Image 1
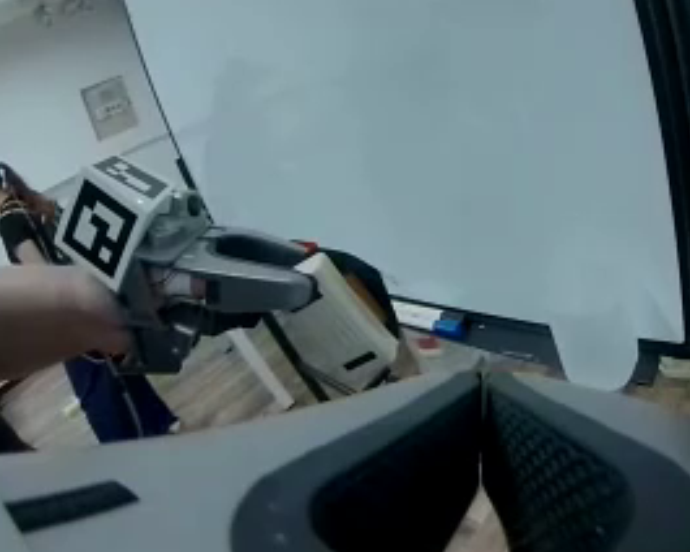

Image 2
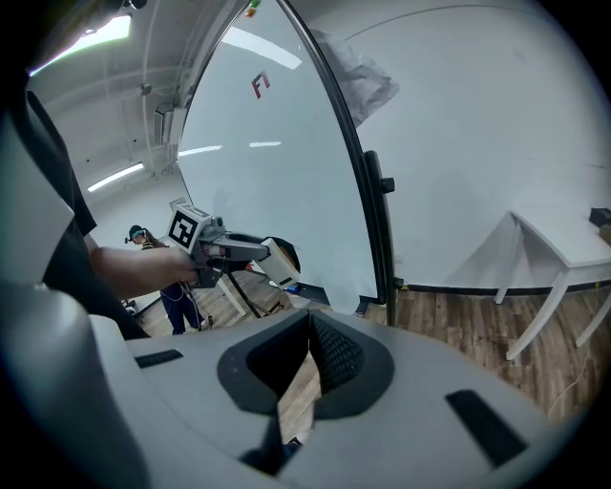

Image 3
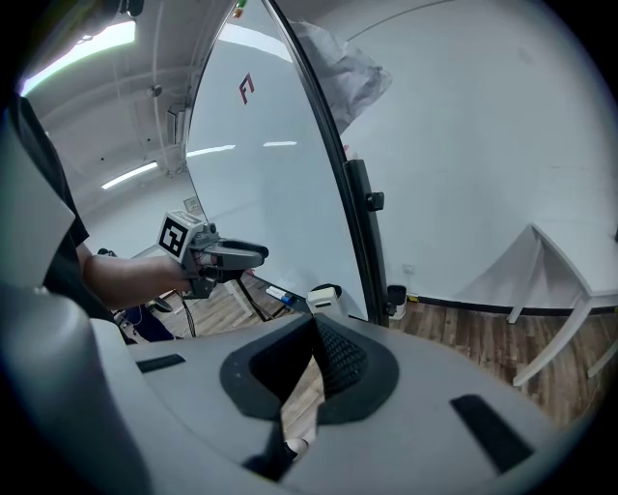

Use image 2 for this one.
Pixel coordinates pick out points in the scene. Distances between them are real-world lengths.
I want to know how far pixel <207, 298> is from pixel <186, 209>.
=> Approximately 2.780 m.
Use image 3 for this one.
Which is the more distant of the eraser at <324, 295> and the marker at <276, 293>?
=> My answer is the marker.
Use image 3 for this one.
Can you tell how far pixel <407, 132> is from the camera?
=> That's 0.650 m.
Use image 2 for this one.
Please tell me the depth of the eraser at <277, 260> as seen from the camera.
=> Depth: 0.277 m.
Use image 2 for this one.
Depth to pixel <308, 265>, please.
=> Close to 0.417 m.
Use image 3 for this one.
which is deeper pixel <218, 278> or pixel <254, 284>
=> Pixel <254, 284> is farther.
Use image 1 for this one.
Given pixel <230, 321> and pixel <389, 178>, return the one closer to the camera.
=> The nearer one is pixel <230, 321>.
